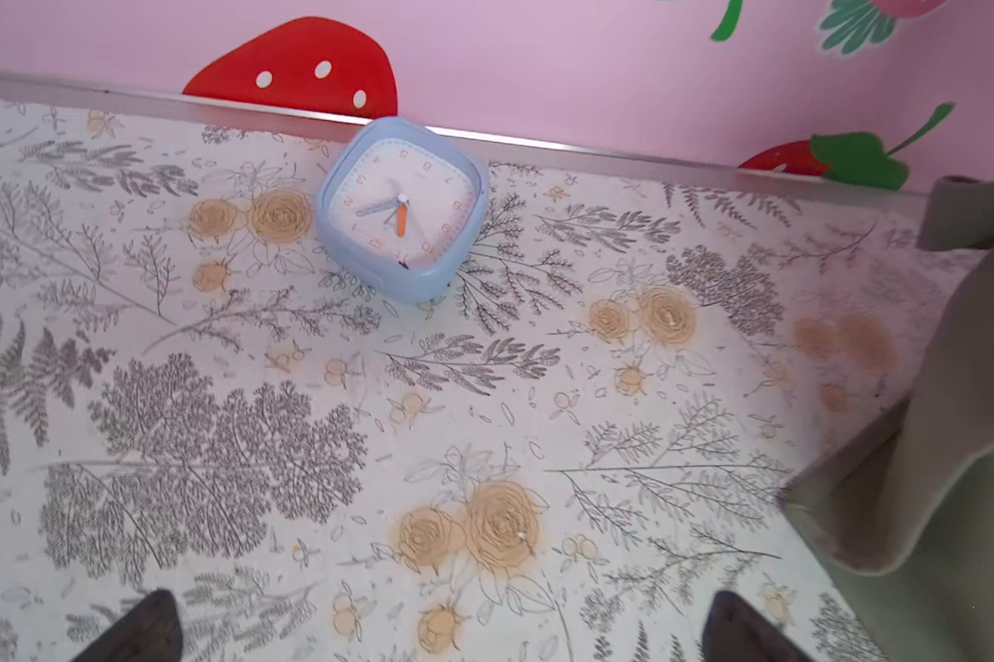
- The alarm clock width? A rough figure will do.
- 10 cm.
